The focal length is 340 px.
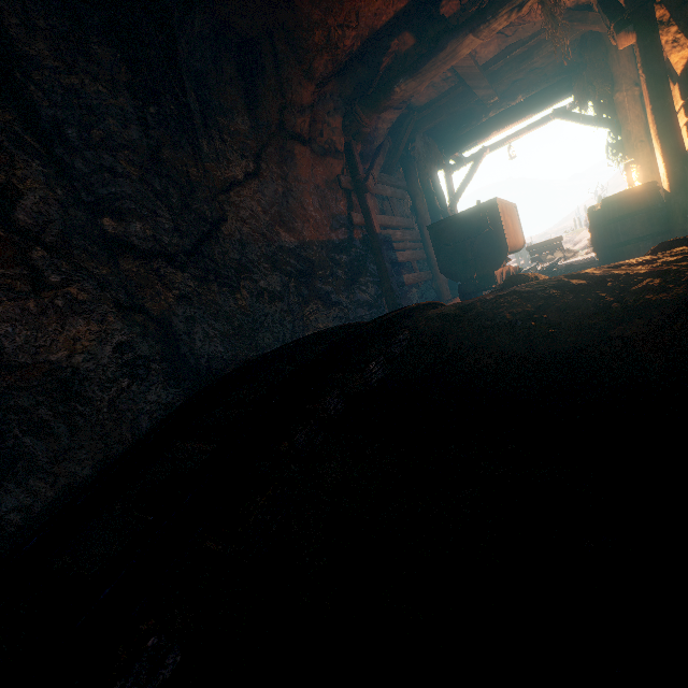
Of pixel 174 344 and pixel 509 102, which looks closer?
pixel 174 344

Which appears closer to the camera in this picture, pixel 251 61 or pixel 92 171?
pixel 92 171

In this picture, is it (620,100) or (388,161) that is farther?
(388,161)

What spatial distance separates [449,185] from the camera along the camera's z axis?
1234cm

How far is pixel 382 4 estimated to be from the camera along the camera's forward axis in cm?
469

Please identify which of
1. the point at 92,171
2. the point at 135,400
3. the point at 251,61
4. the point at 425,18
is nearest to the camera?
the point at 135,400

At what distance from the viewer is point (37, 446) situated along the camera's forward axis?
2.72 m

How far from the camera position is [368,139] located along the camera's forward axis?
7.06m

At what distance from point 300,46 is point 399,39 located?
182cm

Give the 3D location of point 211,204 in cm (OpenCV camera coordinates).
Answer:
(-176, -185, 457)

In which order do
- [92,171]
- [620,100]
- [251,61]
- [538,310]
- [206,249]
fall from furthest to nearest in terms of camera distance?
[620,100] → [251,61] → [206,249] → [92,171] → [538,310]

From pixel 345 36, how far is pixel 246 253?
3374mm

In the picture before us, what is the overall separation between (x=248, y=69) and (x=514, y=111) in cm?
713

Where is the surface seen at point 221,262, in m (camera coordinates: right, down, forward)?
(-1.62, -1.08, 4.57)

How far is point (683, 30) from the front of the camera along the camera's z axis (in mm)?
3637

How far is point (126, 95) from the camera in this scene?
12.6 feet

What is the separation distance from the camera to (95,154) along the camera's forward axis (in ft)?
11.6

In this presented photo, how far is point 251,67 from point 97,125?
8.09ft

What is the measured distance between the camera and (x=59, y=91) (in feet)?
11.5

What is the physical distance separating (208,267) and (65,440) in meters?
2.40

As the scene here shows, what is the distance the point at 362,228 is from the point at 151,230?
185 inches

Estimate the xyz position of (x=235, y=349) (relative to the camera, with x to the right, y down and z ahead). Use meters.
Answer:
(-1.26, 0.07, 4.00)

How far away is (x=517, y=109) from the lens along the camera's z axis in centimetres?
870
